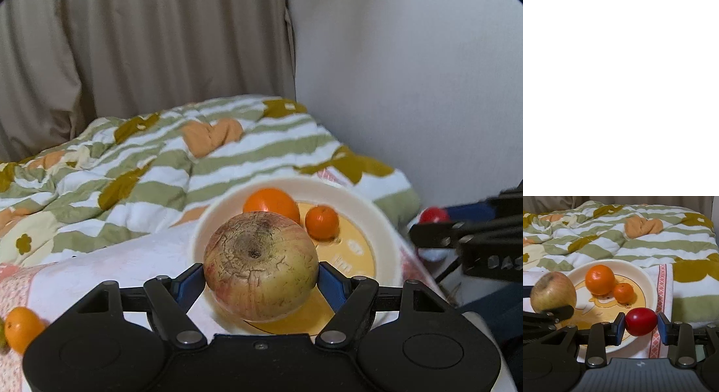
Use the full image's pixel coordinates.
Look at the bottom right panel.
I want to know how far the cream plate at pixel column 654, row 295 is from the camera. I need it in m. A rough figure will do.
The camera is 0.25 m from the cream plate at pixel column 654, row 295.
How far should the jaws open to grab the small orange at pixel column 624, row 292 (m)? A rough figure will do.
About 0.04 m across.
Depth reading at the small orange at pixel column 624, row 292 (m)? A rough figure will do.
The depth is 0.26 m.
